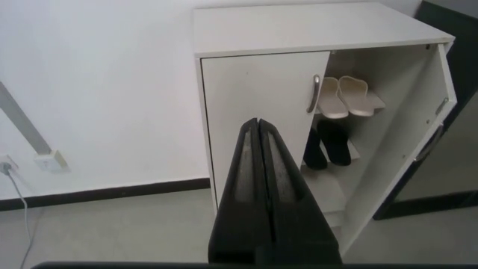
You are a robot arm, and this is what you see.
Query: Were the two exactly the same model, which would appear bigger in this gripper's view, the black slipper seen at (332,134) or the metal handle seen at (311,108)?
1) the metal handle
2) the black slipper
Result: 1) the metal handle
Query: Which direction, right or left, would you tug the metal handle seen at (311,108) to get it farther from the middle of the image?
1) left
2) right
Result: 2) right
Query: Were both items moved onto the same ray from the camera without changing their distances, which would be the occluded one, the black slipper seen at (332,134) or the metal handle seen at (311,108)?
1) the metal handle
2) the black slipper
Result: 2) the black slipper
